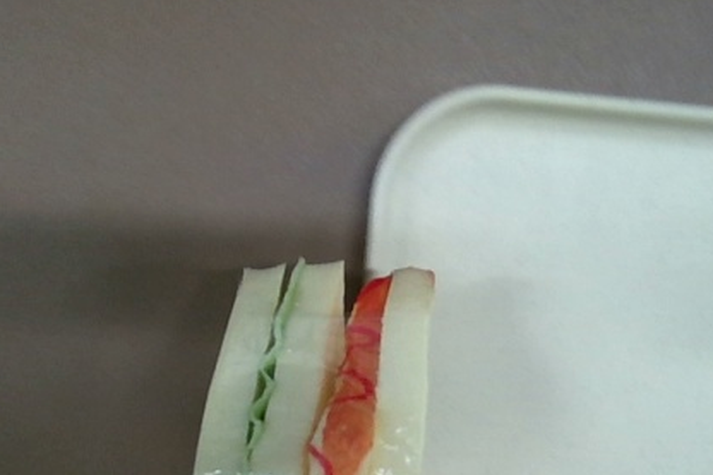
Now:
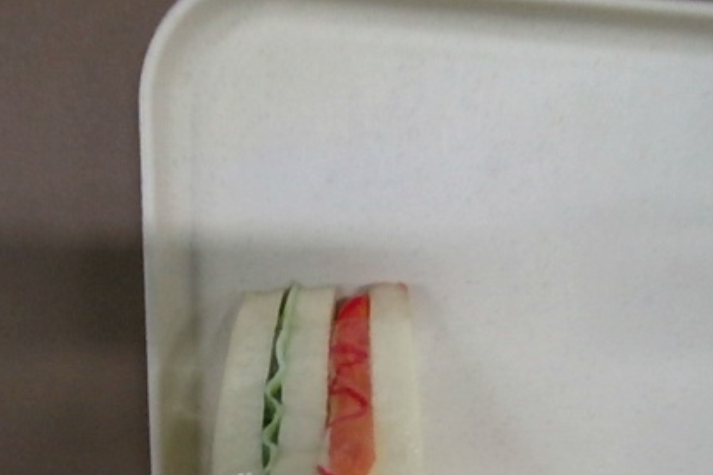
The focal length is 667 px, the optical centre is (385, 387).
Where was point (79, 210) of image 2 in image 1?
hidden
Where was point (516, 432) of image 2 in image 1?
out of view
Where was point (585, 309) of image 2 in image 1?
out of view
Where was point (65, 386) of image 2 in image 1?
hidden
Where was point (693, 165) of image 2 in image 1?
out of view
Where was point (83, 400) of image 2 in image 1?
hidden
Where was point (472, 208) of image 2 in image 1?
[643, 289]
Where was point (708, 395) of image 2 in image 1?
out of view
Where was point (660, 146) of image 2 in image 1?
out of view
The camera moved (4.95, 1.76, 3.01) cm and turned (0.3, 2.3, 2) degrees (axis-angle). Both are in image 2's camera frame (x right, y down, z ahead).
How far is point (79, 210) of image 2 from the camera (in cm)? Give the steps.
Same point in image 1: hidden, so can't triangulate
Estimated depth ~ 18.7 cm
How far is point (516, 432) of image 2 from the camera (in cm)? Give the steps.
Same point in image 1: out of view, so can't triangulate
Estimated depth ~ 20.9 cm
